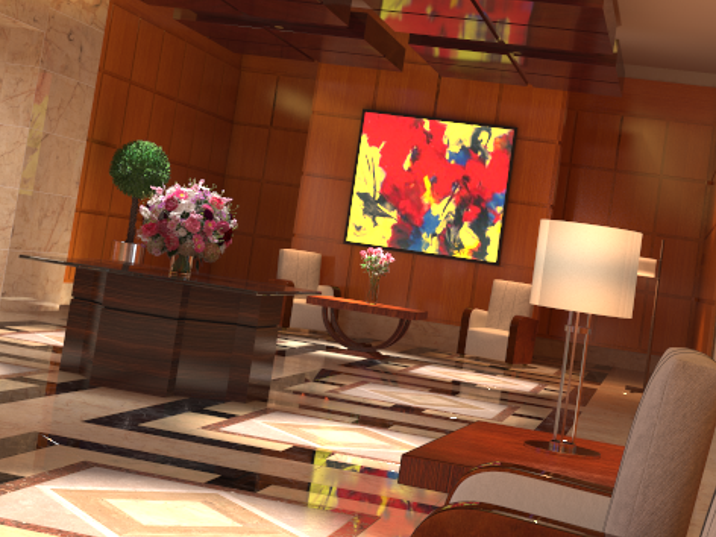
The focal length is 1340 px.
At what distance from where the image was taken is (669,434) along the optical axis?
2821mm

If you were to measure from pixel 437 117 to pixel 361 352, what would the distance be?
412cm

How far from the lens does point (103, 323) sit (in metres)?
8.63

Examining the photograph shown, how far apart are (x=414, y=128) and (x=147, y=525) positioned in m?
12.3

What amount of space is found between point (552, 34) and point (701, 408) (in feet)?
31.7

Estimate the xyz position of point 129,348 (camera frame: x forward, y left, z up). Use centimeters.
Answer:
(858, 144, -49)

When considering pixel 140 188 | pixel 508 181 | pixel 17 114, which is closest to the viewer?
pixel 17 114

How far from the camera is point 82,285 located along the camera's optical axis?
9.09 meters

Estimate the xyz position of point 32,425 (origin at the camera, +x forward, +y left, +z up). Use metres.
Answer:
(6.76, 1.60, -0.77)

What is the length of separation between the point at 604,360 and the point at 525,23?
309 inches

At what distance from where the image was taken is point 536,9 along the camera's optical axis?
11099mm

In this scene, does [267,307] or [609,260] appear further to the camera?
[267,307]

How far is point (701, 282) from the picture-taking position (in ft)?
54.8

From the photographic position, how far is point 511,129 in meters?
16.6

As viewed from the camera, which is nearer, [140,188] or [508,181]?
[140,188]

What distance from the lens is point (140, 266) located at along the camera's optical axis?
9.63 meters

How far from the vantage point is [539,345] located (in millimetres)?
18803

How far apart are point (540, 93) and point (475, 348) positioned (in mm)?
3332

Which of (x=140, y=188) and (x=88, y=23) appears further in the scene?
(x=140, y=188)

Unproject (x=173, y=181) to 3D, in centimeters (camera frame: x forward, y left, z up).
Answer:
(1784, 244, 116)

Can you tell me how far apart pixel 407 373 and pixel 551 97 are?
5316mm

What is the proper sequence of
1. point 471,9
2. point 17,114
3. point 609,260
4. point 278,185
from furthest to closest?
point 278,185 > point 17,114 > point 471,9 > point 609,260

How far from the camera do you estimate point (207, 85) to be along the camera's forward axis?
60.7ft
